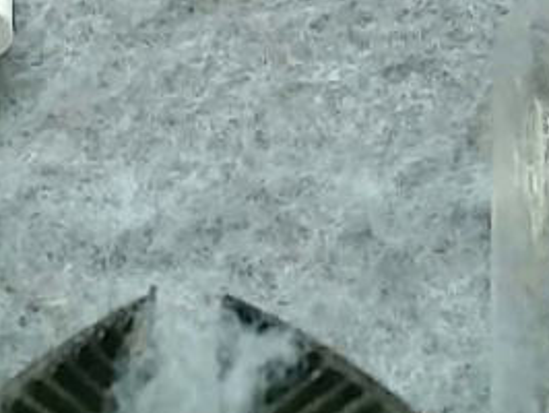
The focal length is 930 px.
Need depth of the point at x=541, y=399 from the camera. 0.169 meters.
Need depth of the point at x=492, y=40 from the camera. 0.200 meters.
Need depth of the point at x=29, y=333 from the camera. 0.173 meters.
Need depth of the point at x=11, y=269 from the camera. 0.178 meters.
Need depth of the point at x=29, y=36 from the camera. 0.200 meters.
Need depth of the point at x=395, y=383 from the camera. 0.171 meters.
